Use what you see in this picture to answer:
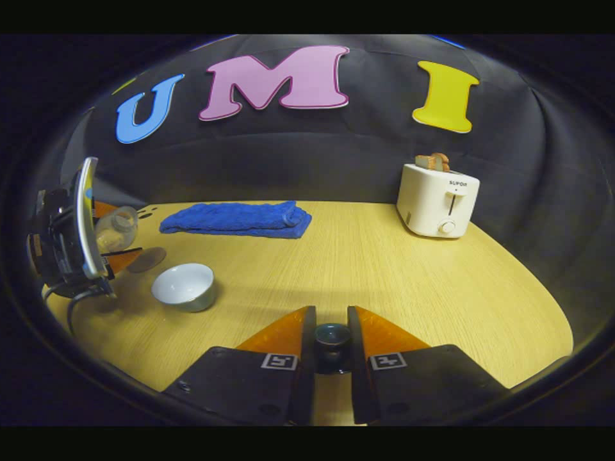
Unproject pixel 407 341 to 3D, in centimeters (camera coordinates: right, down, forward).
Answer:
(5.2, 6.6, 7.5)

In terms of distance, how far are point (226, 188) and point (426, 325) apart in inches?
24.07

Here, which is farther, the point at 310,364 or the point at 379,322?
the point at 379,322

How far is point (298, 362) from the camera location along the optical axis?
6.5 cm

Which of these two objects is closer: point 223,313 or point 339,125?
point 223,313

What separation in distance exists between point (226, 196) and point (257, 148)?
0.208m

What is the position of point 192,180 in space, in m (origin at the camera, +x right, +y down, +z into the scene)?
(-0.397, -0.202, 0.543)

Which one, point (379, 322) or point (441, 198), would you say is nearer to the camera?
point (379, 322)

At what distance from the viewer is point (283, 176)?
50.2 cm

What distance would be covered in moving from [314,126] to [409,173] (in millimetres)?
249

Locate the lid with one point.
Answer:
(332,336)

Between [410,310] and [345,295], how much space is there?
8.1 cm

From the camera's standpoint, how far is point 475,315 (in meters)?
0.142

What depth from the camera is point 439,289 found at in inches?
7.85

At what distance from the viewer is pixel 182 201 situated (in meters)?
0.610

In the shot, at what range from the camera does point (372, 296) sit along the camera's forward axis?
8.11 inches

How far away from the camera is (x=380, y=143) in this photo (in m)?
0.398

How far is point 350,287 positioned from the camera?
222mm
